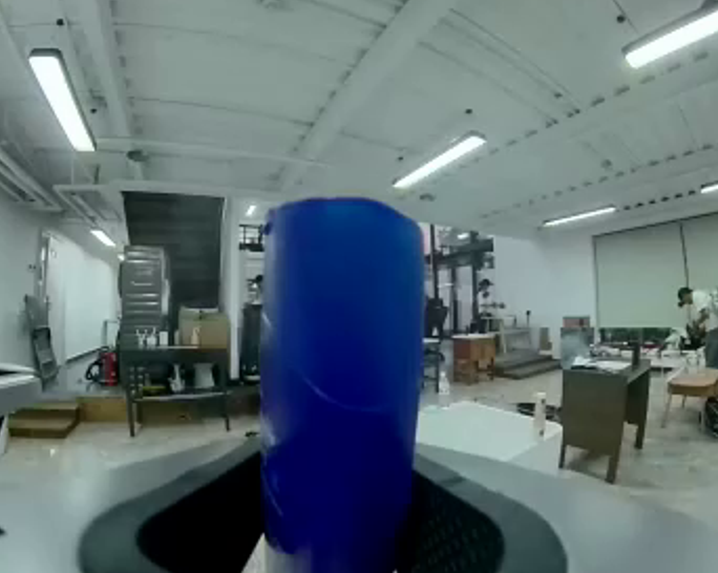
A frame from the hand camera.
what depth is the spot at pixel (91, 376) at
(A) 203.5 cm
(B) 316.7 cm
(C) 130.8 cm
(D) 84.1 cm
B
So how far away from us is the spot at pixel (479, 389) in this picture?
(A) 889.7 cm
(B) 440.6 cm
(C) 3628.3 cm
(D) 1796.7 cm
B
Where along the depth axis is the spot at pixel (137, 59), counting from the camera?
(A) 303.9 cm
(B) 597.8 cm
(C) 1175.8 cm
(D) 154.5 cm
D
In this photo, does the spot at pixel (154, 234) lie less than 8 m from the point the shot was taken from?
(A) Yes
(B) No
A
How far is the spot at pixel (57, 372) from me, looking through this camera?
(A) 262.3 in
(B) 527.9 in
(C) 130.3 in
C
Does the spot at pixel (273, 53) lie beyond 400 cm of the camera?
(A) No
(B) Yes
A
